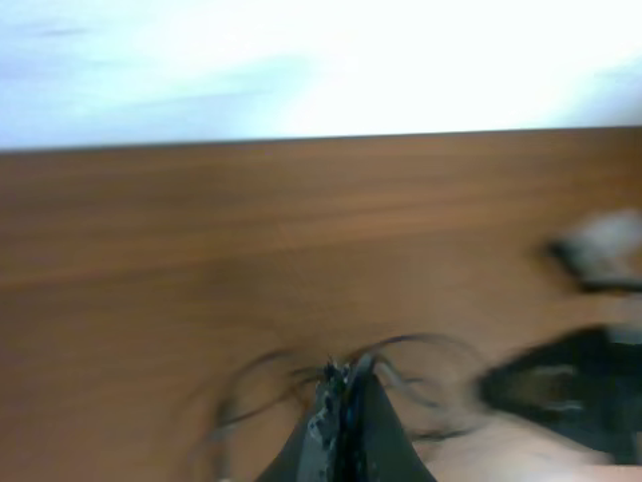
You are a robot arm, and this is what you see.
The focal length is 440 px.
Operator: farther from camera: the spot at [76, 238] than the spot at [107, 60]?
Robot: Yes.
Operator: Quick one: depth of the spot at [249, 283]?
Robot: Around 19.9 inches.
Operator: is the spot at [563, 200] nearer to camera compared to the spot at [257, 22]
Robot: No.
